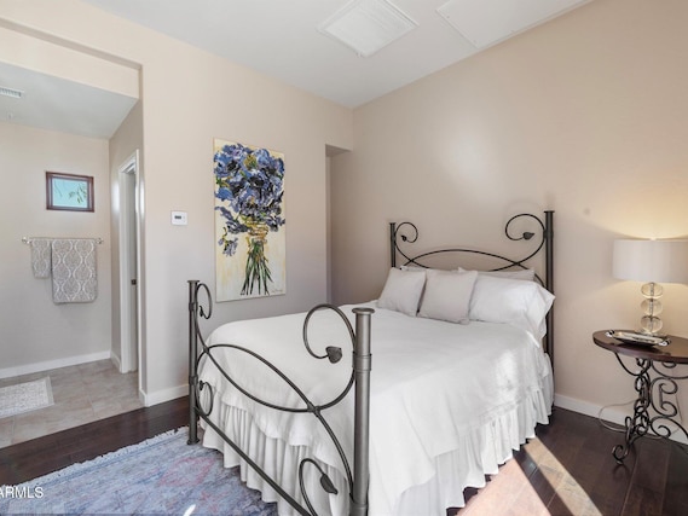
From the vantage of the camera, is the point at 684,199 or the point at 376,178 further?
the point at 376,178

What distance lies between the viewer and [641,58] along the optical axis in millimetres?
2029

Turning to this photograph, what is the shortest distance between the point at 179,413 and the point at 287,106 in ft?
9.44

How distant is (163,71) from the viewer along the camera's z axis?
8.81 ft

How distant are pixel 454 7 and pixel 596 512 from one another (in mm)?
2954

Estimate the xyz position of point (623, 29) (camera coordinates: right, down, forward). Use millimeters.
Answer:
(1696, -1388, 2109)

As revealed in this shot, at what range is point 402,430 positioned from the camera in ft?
4.09

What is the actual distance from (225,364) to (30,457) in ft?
4.04

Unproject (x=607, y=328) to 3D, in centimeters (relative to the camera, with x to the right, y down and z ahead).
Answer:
(172, 46, 226)

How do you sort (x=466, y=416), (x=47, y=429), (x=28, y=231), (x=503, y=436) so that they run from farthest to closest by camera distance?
(x=28, y=231) → (x=47, y=429) → (x=503, y=436) → (x=466, y=416)

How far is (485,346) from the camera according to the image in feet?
6.16

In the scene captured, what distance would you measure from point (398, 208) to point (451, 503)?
2637mm

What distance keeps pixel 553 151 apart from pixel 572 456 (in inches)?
77.5

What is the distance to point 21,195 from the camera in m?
3.31

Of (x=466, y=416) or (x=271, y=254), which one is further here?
(x=271, y=254)

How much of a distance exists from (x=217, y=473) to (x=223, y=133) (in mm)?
2538

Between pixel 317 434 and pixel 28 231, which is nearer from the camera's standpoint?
pixel 317 434

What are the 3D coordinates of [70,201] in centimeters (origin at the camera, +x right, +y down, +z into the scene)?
(-282, -59, 357)

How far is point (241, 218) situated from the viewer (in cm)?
312

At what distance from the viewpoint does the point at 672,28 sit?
187 cm

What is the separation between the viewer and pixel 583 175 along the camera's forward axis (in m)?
2.36

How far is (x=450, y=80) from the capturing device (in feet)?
10.2

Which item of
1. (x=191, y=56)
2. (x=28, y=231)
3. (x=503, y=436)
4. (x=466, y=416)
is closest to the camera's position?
(x=466, y=416)
